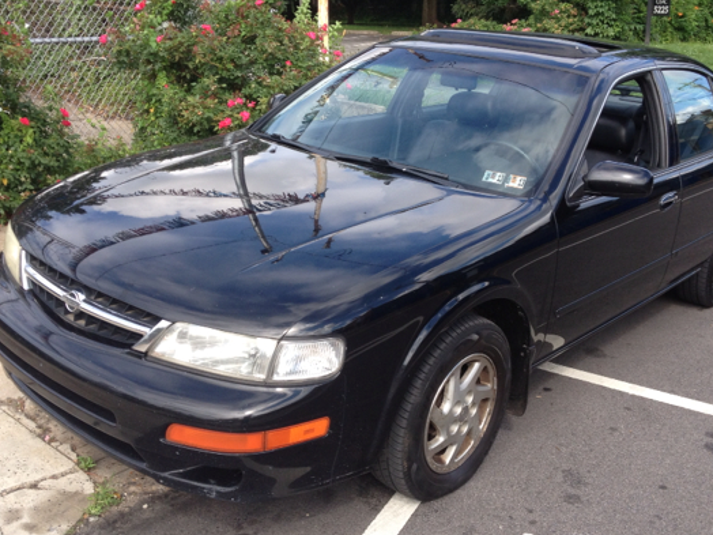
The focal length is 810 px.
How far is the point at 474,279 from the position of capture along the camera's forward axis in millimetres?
2990

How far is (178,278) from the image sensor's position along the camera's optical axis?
8.72 feet

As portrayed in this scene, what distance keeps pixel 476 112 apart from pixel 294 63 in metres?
3.71

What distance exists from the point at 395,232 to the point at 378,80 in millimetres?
1479

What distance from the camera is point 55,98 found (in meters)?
6.36

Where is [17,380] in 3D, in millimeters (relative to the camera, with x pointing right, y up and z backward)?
(-1312, -437, -3124)

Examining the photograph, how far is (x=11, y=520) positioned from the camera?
297 centimetres

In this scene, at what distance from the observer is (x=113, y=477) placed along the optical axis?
3.24 m

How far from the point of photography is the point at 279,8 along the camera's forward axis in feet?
25.0

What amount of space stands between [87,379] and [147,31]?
485cm

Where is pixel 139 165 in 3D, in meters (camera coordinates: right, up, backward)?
(-1.01, 0.48, -3.78)

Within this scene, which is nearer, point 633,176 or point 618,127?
point 633,176

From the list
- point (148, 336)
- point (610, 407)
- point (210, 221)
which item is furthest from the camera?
point (610, 407)

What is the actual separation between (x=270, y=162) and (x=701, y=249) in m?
2.79

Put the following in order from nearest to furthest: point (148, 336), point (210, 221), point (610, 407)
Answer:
1. point (148, 336)
2. point (210, 221)
3. point (610, 407)

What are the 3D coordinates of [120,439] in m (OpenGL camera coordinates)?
(-0.77, -0.56, -2.63)

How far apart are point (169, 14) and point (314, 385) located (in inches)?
215

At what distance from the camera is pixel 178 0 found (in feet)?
23.0

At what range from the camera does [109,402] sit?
8.48 ft

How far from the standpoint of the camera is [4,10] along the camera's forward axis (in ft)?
21.5

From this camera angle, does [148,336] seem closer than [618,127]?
Yes

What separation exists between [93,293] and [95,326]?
0.37 feet

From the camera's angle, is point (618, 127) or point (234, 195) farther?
point (618, 127)
